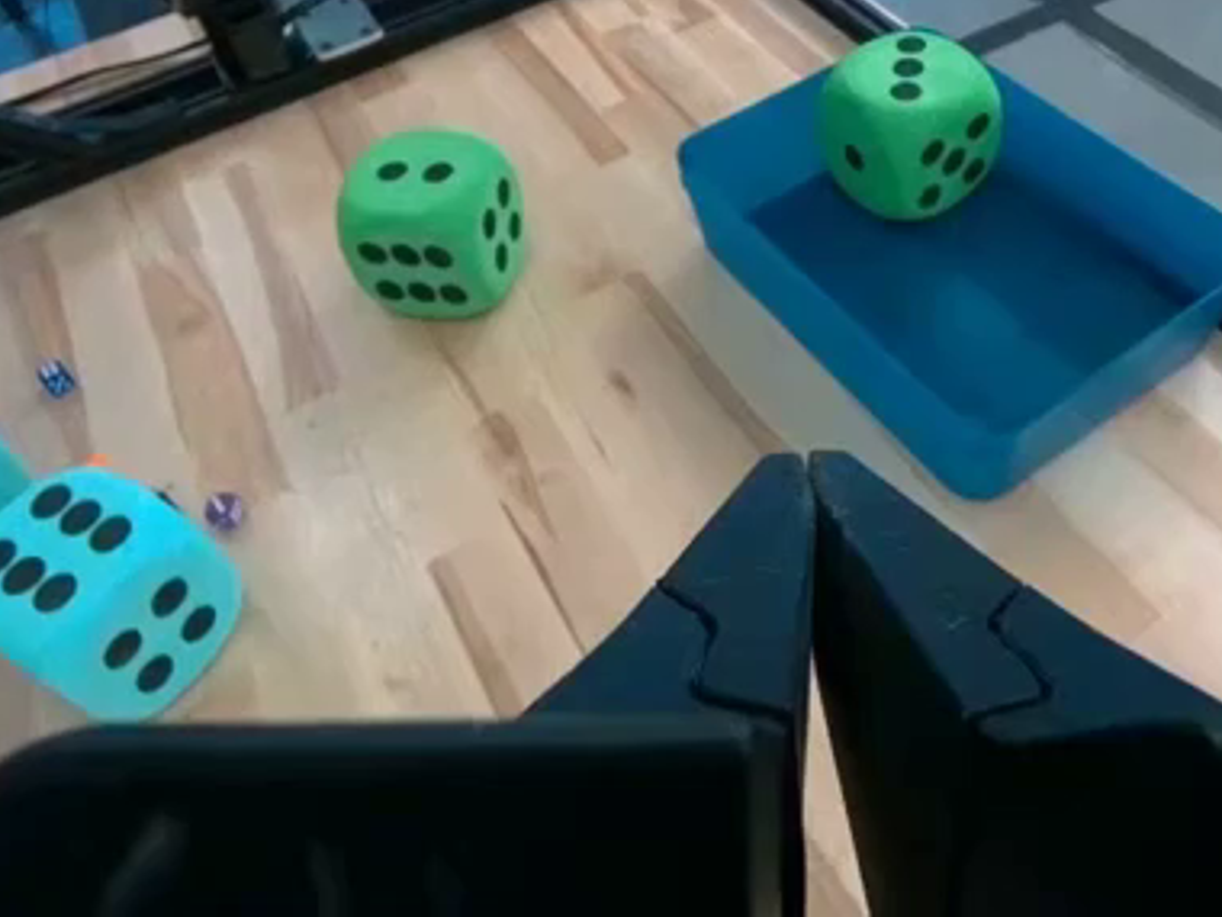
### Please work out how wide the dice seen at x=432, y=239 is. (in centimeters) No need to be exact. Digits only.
10

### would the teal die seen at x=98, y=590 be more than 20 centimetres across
No.

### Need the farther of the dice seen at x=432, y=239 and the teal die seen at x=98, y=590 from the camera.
dice

